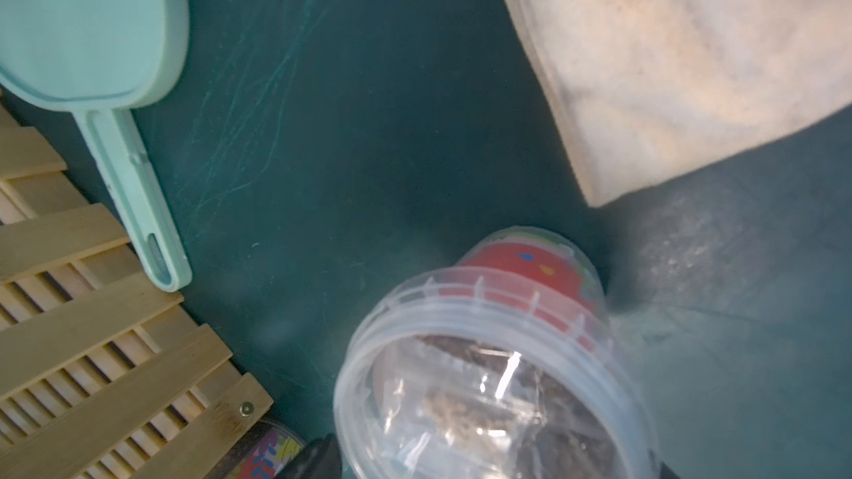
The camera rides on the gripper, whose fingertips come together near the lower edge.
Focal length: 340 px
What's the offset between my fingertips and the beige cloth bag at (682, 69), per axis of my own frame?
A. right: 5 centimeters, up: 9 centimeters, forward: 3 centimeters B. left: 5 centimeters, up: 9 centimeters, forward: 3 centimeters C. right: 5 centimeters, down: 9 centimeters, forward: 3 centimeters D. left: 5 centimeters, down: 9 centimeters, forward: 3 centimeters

A

